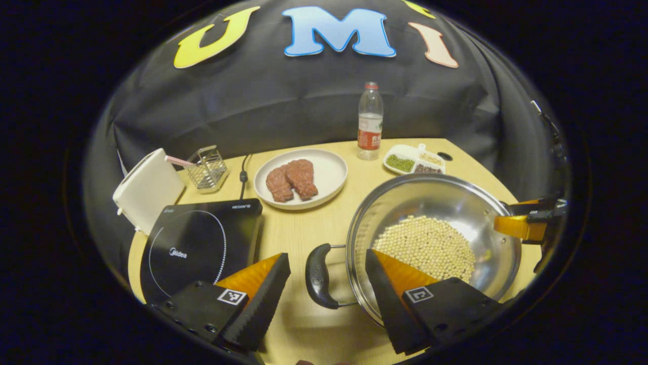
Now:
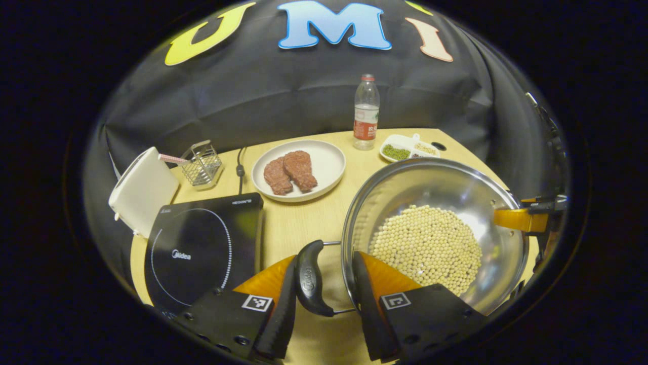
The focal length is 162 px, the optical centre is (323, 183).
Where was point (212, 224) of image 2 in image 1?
[212, 226]
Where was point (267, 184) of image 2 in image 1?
[268, 191]
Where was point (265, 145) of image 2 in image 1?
[269, 152]
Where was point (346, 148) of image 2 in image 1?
[349, 158]
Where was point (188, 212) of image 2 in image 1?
[190, 213]
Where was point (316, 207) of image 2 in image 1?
[315, 216]
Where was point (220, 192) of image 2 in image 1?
[223, 197]
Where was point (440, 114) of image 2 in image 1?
[446, 123]
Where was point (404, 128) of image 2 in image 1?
[409, 138]
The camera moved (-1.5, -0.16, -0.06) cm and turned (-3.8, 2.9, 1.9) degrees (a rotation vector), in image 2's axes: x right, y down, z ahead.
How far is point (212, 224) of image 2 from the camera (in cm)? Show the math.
Same point in image 1: (212, 226)
Lens distortion: too large to triangulate
Estimated depth ~ 20.7 cm
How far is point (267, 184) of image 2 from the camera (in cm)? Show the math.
Same point in image 1: (268, 191)
Lens distortion: small
Corrected for the turn = (268, 191) rotated by (3.8, -2.9, -1.9) degrees = (259, 182)
Disparity in x = 259 - 267 = -8 px, too small to triangulate
Estimated depth ~ 33.9 cm
